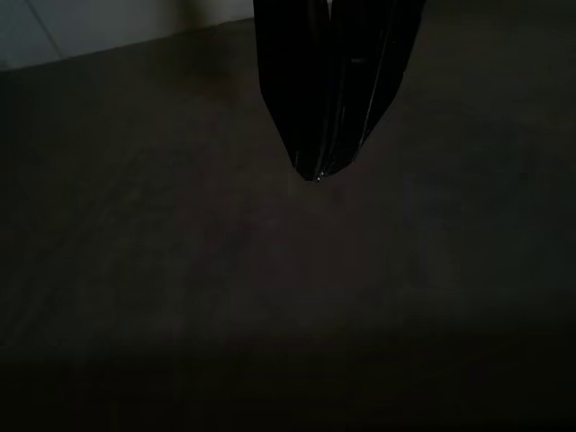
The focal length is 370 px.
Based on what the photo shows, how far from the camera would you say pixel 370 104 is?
7.6cm

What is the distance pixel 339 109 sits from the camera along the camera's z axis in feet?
0.248
